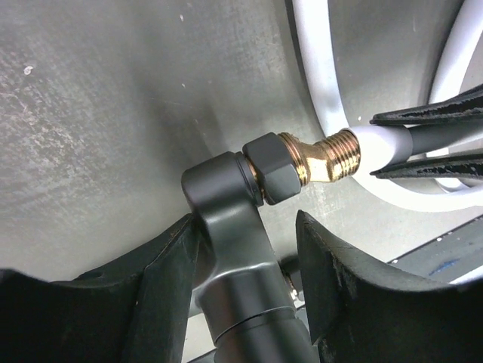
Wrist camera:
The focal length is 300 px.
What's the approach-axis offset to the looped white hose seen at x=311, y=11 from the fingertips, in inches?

It's 2.0 in.

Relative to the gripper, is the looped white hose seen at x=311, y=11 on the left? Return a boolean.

False

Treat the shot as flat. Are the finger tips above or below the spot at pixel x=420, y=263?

The finger tips appear above the spot at pixel x=420, y=263 in the shot.

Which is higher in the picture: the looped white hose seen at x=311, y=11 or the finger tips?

In the picture, the looped white hose seen at x=311, y=11 appears higher than the finger tips.

